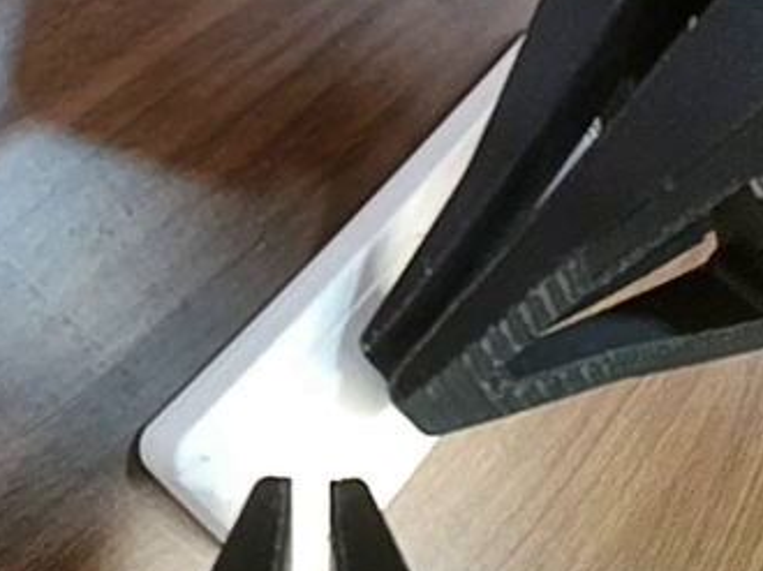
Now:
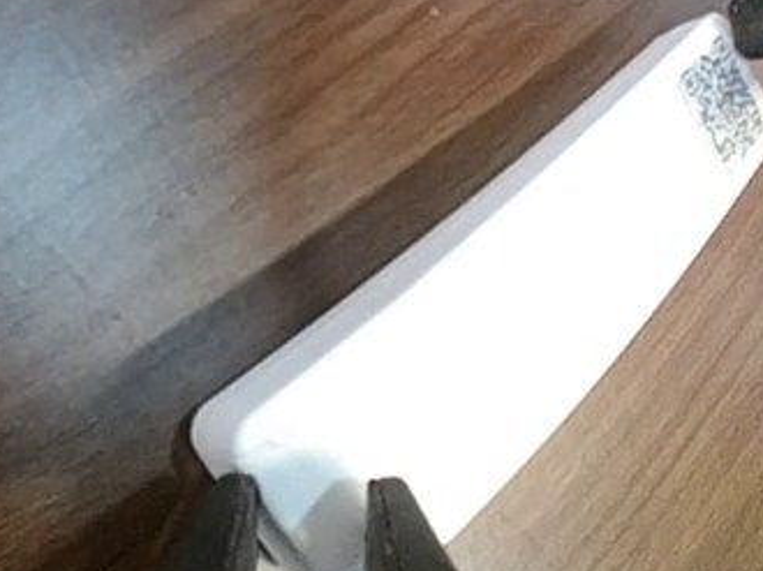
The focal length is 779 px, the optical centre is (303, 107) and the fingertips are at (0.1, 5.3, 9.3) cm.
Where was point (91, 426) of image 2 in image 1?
[48, 418]
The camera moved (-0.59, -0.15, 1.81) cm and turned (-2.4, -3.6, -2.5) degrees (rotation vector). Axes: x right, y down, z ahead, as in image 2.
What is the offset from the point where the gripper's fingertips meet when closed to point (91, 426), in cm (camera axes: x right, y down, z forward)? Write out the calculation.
Match in image 1: (48, 418)
Lens distortion: large, but it has little effect on this depth
Without the rotation = (48, 418) rotated by (2.4, 3.6, 2.5) degrees = (92, 366)
Shift in y = 366 - 426 = -60 px
Pixels from centre = 366 - 107 = 259 px
Depth = (focal length * move down - pixels from centre * move ahead) / shift = (779 * (-0.15) - 259 * 1.81) / (-60) = (-116.85 - 468.79) / (-60) = -585.64 / (-60) = 9.8 cm
Right of the camera ≈ -2.9 cm
Down from the camera ≈ 4.4 cm
From the fingertips = (right, down, depth) - fingertips = (-2.9, 4.4, 9.8) - (0.1, 5.3, 9.3) = (-3.0, -0.9, 0.5) cm
Between the fingers? maybe
